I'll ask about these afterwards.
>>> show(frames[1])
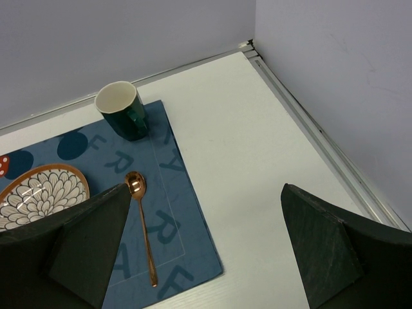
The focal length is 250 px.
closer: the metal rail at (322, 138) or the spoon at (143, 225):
spoon
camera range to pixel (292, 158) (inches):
19.0
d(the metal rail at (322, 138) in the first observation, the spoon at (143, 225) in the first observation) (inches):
15.4
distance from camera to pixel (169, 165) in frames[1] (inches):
20.0
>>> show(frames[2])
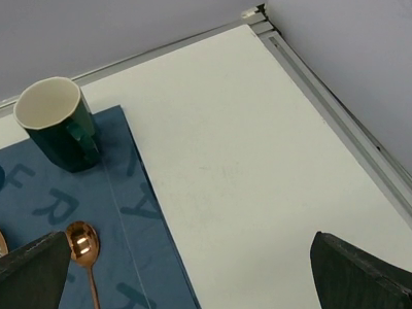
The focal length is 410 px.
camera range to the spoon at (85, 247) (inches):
18.2
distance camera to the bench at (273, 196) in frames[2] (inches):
19.3
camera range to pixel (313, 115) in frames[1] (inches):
22.2
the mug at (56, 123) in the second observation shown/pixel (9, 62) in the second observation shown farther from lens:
pixel (9, 62) in the second observation shown
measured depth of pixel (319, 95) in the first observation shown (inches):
20.6
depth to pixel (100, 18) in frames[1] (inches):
21.0
